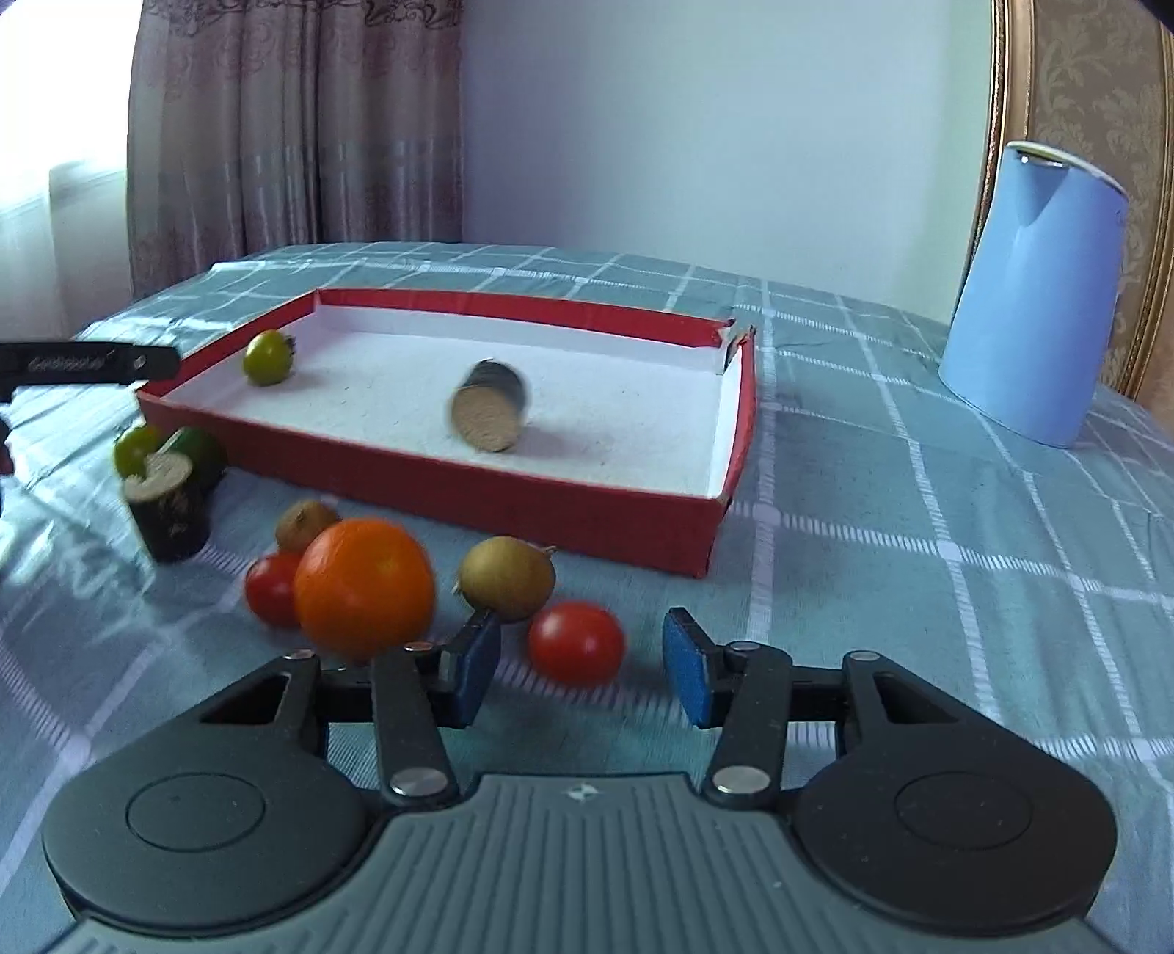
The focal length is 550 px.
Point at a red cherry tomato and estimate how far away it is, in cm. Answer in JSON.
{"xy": [577, 641], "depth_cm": 14.7}
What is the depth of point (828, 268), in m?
0.953
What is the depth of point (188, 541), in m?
0.182
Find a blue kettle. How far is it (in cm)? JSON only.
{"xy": [1033, 319], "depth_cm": 29.6}
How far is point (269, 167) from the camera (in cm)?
81.1
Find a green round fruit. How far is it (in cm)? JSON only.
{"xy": [271, 352], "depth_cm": 30.0}
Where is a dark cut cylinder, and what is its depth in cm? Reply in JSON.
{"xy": [486, 412], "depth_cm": 24.6}
